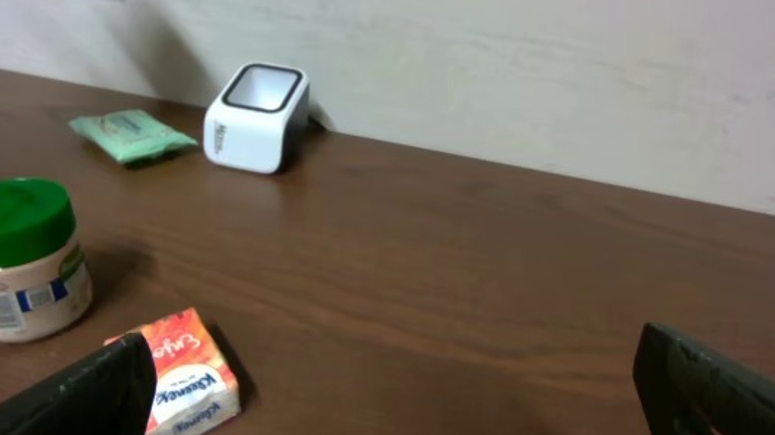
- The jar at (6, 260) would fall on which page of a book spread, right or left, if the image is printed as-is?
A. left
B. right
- A.
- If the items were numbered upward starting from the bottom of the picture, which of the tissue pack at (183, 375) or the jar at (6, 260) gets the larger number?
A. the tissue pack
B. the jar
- B.
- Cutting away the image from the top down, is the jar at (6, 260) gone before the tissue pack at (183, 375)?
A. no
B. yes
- B.
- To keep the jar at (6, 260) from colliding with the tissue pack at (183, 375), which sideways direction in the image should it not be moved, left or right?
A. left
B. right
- B.
